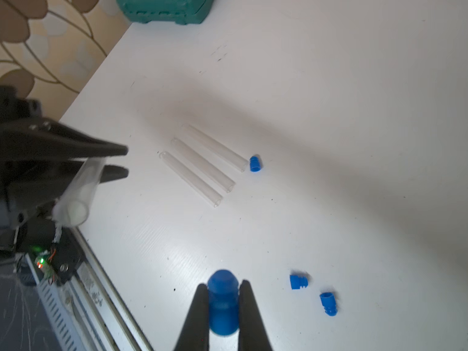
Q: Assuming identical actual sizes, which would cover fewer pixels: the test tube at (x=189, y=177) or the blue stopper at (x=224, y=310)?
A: the test tube
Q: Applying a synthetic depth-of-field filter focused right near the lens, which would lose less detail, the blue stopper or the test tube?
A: the blue stopper
